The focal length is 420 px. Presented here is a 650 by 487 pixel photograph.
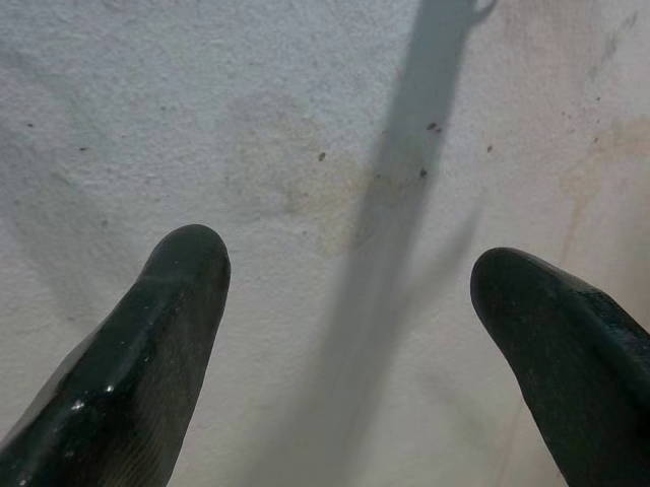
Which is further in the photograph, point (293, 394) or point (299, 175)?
point (293, 394)

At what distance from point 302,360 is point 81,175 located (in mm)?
163

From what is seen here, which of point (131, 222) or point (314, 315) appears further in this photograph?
point (314, 315)

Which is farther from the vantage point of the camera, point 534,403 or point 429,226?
point 429,226

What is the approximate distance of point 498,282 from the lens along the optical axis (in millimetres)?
93

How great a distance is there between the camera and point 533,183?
0.294 metres

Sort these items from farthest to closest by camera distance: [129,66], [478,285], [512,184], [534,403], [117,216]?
[512,184]
[117,216]
[129,66]
[478,285]
[534,403]

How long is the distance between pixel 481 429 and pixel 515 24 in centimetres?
38.5

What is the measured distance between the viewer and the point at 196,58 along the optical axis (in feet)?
0.511

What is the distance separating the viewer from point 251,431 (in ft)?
0.866

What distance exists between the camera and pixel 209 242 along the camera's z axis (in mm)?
91

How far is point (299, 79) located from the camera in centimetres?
17.9

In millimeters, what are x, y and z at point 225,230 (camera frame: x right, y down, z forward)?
(-47, -7, 193)

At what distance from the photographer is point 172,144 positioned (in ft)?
0.541

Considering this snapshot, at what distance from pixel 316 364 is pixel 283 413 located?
0.040 m

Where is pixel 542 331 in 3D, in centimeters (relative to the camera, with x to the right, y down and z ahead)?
(4.0, 1.6, 7.7)

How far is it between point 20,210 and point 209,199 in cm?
6.9

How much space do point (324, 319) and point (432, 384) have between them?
0.495 feet

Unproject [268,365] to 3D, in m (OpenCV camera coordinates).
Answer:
(-0.035, 0.072, 0.246)

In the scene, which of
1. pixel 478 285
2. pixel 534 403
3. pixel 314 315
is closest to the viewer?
pixel 534 403

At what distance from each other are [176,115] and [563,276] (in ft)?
0.475

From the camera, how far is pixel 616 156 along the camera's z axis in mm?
337

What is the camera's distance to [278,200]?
20.0 cm
